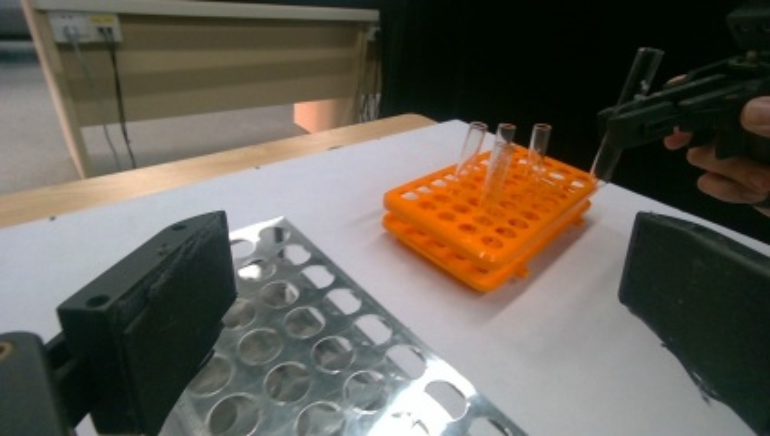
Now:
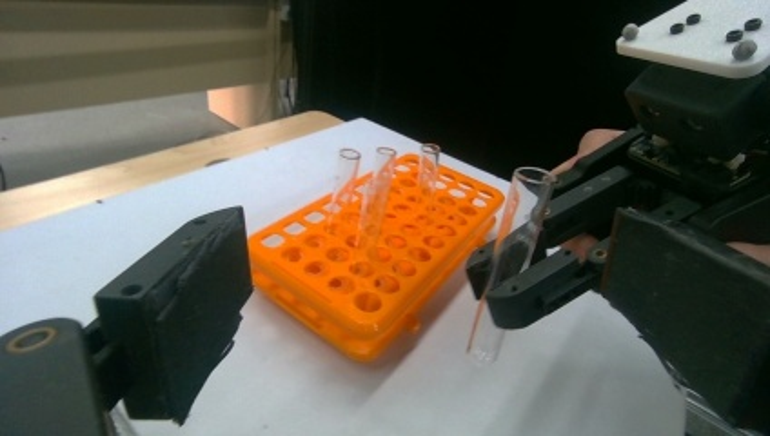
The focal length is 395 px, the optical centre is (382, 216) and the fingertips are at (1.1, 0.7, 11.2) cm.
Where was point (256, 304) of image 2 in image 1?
[389, 247]
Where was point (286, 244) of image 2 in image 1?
[420, 198]
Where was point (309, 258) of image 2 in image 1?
[439, 209]
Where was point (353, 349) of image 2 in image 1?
[476, 280]
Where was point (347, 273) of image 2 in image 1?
[472, 222]
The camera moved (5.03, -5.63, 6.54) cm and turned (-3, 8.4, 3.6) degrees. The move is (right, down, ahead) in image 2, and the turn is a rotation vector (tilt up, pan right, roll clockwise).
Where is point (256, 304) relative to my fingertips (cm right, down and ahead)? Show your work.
In image 1: (389, 247)
Lens distortion: small
With the camera's turn undone = (389, 247) rotated by (3, -8.4, -3.6) degrees = (332, 228)
Disparity in x = 332 - 256 = 76 px
Pixels from centre = 332 - 382 = -50 px
Depth = (focal length * move right - pixels from centre * move ahead) / disparity = (395 * 5.03 - (-50) * 6.54) / 76 = (1986.85 - (-327)) / 76 = 2313.85 / 76 = 30.4 cm
Right of the camera = (x - centre x) * depth / focal length = (256 - 382) * 30.4 / 395 = -9.7 cm
Down from the camera = (y - centre y) * depth / focal length = (304 - 216) * 30.4 / 395 = 6.8 cm
From the fingertips = (right, down, depth) - fingertips = (-9.7, 6.8, 30.4) - (1.1, 0.7, 11.2) = (-10.8, 6.1, 19.2) cm
Between the fingers? no
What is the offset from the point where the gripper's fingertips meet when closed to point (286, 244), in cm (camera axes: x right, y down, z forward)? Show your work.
In image 1: (420, 198)
Lens distortion: small
With the camera's turn undone = (420, 198) rotated by (3, -8.4, -3.6) degrees = (360, 177)
Disparity in x = 360 - 286 = 74 px
Pixels from centre = 360 - 382 = -22 px
Depth = (focal length * move right - pixels from centre * move ahead) / disparity = (395 * 5.03 - (-22) * 6.54) / 74 = (1986.85 - (-143.88)) / 74 = 2130.73 / 74 = 28.8 cm
Right of the camera = (x - centre x) * depth / focal length = (286 - 382) * 28.8 / 395 = -7.0 cm
Down from the camera = (y - centre y) * depth / focal length = (244 - 216) * 28.8 / 395 = 2.0 cm
From the fingertips = (right, down, depth) - fingertips = (-7.0, 2.0, 28.8) - (1.1, 0.7, 11.2) = (-8.1, 1.3, 17.6) cm
Between the fingers? no
